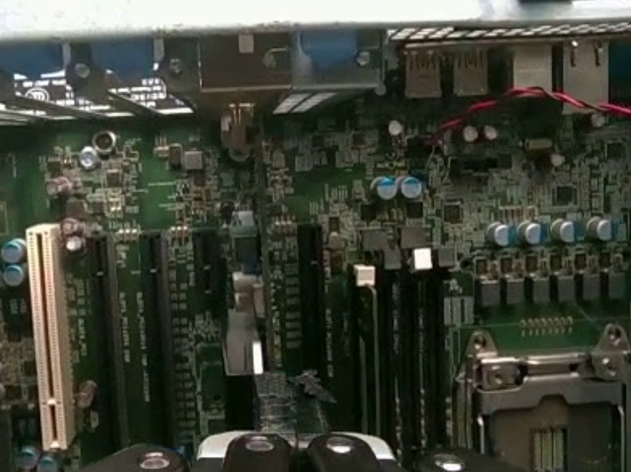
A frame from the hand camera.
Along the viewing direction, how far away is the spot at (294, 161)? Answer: 0.249 m
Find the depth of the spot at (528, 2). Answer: 0.101 m
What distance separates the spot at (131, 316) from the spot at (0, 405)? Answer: 0.063 m
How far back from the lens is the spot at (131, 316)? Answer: 0.249 m
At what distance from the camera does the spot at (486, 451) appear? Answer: 0.271 m
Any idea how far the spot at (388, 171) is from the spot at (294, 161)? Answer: 0.037 m
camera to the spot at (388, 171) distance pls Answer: 0.254 m
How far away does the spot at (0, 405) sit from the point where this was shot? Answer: 0.246 m
